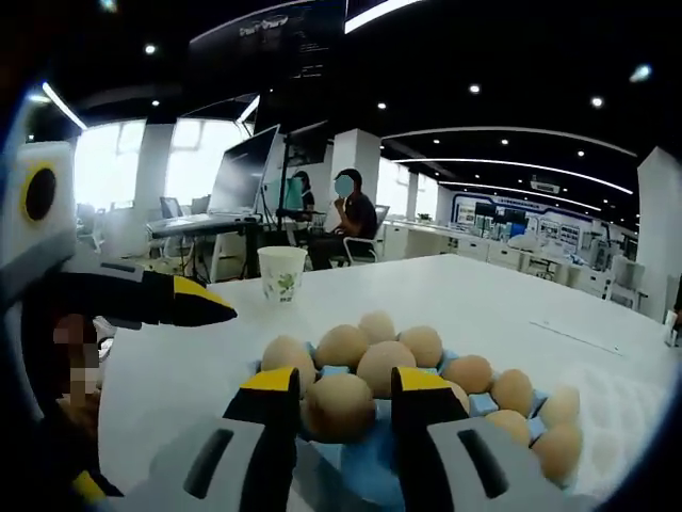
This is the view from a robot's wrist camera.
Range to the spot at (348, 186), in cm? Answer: The spot at (348, 186) sits about 183.2 centimetres away.
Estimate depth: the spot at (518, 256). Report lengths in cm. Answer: Maybe 190.8 centimetres.
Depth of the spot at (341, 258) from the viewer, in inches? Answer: Roughly 79.0 inches.
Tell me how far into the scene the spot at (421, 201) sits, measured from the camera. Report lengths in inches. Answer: Estimated at 213.8 inches.
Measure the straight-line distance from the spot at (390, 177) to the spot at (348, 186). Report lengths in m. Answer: I'd say 3.983 metres.
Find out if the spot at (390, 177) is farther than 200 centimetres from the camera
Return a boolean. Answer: true
